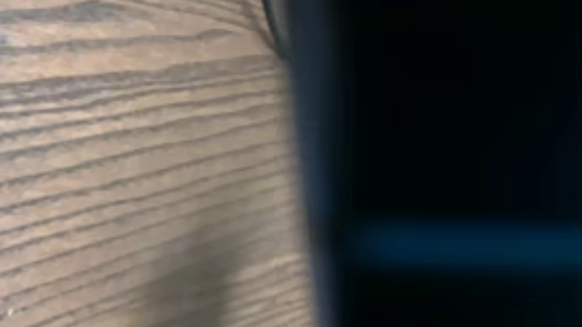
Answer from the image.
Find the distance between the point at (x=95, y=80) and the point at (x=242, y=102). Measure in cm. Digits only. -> 9.8
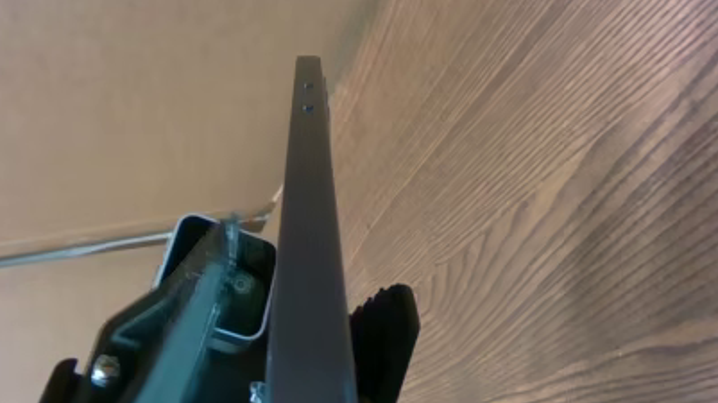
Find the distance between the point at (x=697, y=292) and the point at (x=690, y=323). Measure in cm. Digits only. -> 1.9
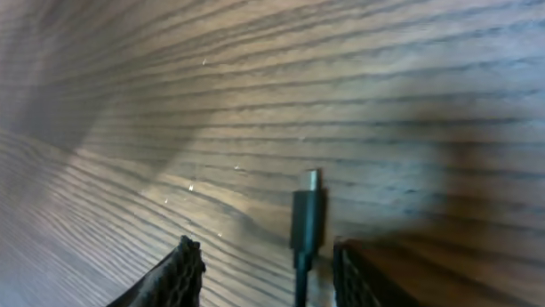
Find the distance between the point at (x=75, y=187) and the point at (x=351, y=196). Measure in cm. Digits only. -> 18.8
